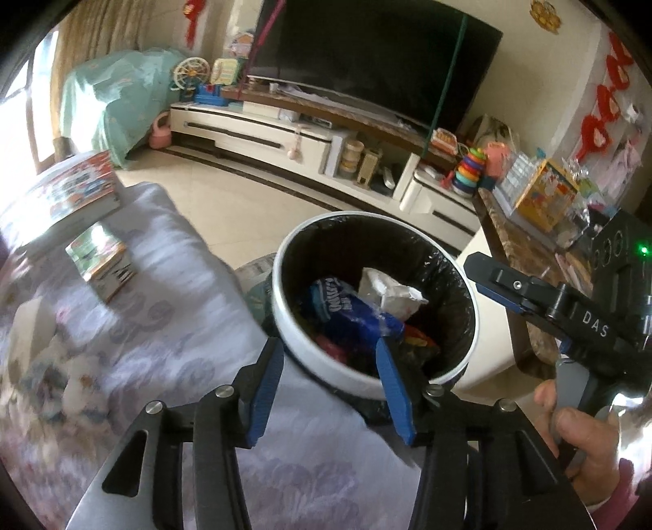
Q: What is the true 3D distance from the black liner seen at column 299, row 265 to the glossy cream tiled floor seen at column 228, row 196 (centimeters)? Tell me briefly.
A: About 96 cm.
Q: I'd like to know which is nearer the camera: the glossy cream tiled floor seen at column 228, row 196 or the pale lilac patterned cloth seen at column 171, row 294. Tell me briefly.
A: Going with the pale lilac patterned cloth.
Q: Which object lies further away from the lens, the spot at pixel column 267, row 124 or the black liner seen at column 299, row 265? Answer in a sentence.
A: The spot at pixel column 267, row 124 is further away.
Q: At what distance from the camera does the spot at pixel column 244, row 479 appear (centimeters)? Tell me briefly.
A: Roughly 11 cm from the viewpoint.
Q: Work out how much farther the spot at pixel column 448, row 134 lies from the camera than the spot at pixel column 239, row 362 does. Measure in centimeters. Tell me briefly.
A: by 75 cm
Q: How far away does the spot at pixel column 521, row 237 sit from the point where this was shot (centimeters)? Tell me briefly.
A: 55 cm.
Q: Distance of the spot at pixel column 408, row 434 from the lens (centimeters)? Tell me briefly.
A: Approximately 6 cm.
